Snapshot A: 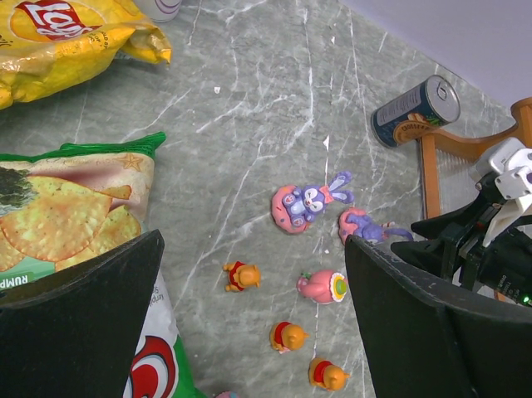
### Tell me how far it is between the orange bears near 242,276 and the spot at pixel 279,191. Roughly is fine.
About 12 cm

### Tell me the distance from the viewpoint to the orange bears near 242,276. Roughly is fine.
About 33 cm

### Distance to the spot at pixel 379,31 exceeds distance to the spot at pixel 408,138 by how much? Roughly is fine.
About 10 cm

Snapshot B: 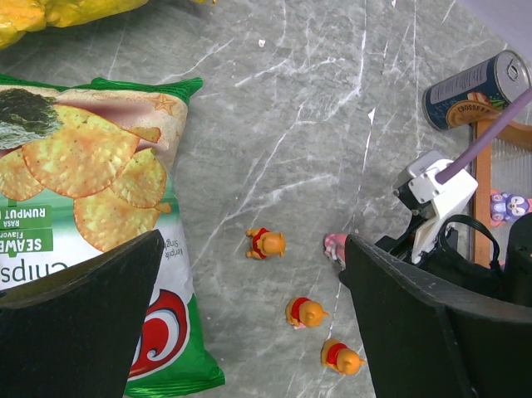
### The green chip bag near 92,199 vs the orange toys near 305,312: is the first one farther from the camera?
No

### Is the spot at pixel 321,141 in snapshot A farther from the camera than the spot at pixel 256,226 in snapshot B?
Yes

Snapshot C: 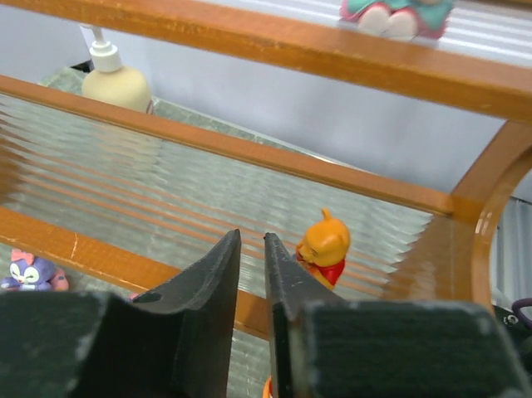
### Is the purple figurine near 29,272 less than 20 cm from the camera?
No

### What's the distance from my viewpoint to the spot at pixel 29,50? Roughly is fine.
About 54 cm

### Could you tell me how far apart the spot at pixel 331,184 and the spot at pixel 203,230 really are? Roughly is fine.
About 20 cm

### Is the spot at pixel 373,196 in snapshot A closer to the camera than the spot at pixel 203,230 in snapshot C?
No

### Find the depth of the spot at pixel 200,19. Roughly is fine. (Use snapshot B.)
About 35 cm

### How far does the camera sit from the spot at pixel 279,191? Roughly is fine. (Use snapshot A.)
About 41 cm

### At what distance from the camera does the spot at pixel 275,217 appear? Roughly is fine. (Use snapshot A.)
About 40 cm

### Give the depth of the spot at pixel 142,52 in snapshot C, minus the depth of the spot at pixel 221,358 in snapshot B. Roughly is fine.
24 cm

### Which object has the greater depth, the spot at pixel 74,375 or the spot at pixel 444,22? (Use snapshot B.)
The spot at pixel 444,22

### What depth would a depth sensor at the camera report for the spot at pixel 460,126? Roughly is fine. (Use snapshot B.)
About 48 cm

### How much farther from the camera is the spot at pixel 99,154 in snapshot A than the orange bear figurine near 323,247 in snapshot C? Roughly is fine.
10 cm

